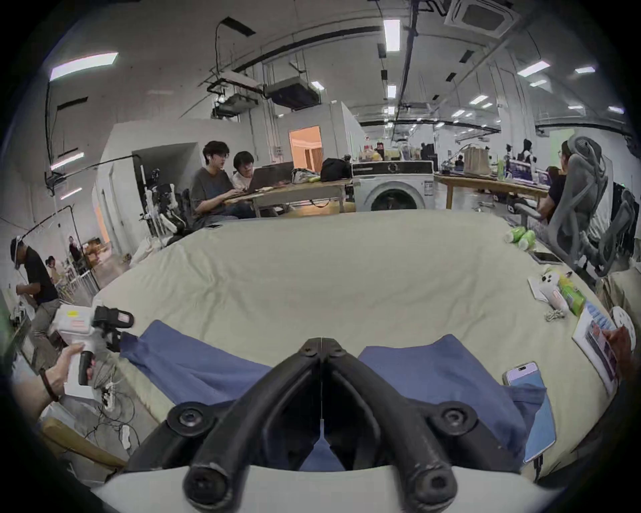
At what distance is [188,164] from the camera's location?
400.3cm

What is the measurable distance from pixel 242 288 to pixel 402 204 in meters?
1.222

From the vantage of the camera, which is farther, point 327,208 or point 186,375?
point 327,208

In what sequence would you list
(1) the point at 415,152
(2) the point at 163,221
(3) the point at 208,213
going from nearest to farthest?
1. (1) the point at 415,152
2. (3) the point at 208,213
3. (2) the point at 163,221

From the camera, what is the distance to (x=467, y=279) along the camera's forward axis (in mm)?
344

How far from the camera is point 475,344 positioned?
0.206m

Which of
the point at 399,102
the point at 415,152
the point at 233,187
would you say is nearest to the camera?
the point at 415,152

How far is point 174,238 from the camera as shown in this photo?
2.355 meters

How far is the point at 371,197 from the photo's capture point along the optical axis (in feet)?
4.223

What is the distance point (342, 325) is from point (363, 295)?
0.088 m

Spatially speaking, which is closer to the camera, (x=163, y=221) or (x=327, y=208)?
(x=327, y=208)

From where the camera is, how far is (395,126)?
19.620 feet

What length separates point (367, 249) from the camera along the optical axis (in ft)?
1.833

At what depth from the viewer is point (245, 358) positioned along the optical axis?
258 millimetres

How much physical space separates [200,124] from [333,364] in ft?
19.683

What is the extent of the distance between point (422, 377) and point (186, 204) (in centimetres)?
542.4

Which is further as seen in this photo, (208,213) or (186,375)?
(208,213)

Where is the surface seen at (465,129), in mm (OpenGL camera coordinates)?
(5743, 5035, -4901)

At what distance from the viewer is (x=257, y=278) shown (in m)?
0.487

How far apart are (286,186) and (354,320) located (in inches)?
49.39

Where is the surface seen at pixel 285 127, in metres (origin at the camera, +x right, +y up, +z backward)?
(-1.178, 4.352, -5.361)

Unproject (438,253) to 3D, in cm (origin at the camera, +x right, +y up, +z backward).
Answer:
(33.4, 1.0, -47.3)

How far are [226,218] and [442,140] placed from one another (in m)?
8.079
